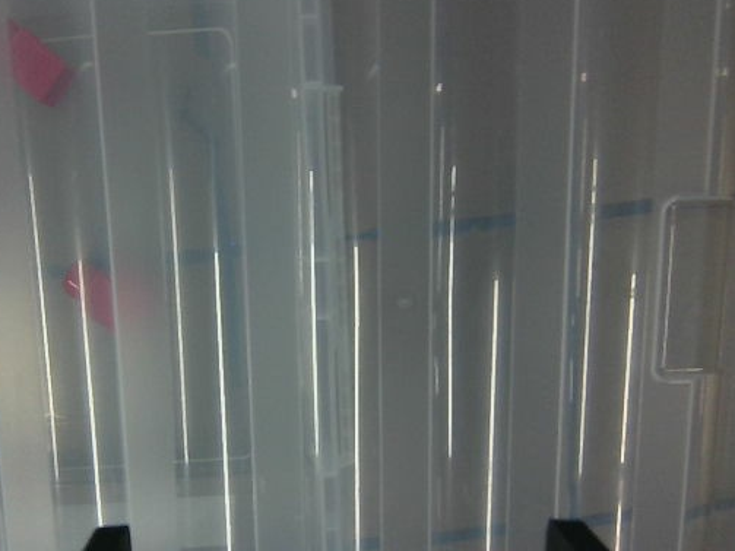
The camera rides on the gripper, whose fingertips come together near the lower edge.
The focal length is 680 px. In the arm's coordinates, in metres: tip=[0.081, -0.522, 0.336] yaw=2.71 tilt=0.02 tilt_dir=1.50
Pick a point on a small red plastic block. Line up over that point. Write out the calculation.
Small red plastic block: at (40, 70)
Going straight down, the gripper lands at: (309, 378)
Offset right in the image ≈ -0.118 m
Offset up in the image ≈ 0.143 m
Image right, in the arm's axes = (cos(yaw), sin(yaw)) = (cos(2.71), sin(2.71)) = (-0.908, 0.418)
Image up, in the arm's axes = (-sin(yaw), cos(yaw)) = (-0.418, -0.908)
Move = offset right · image right + offset up · image up = -0.118 · (-0.908, 0.418) + 0.143 · (-0.418, -0.908) = (0.047, -0.179) m
Goal = tip + move = (0.081, -0.522) + (0.047, -0.179) = (0.128, -0.701) m
Length of the move = √(0.047² + (-0.179)²) = 0.185 m
Already lined up (within 0.02 m)? 0.185 ≥ 0.02, so no
